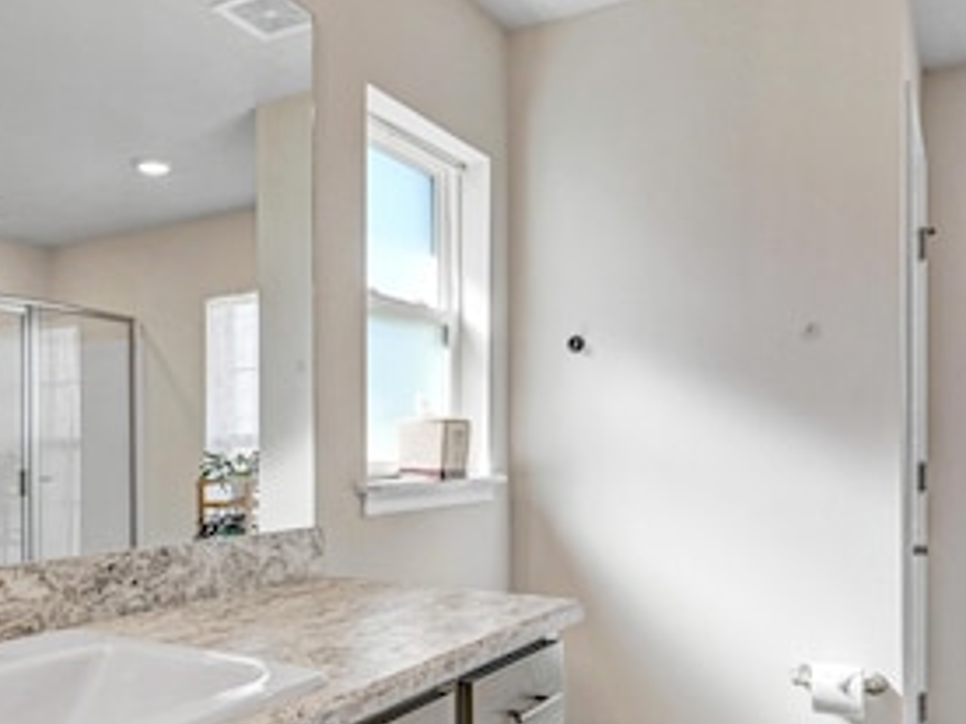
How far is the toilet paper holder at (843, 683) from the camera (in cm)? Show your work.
Opposite edges: (791, 676), (892, 688)
Physical span ~ 24.3 cm
Apparent span = sqrt((892 - 791)**2 + (688 - 676)**2) = 102 px
Focal length ~ 920 px
Depth = focal length * physical span / apparent span = 920 * 24.3 / 102 = 219.2 cm
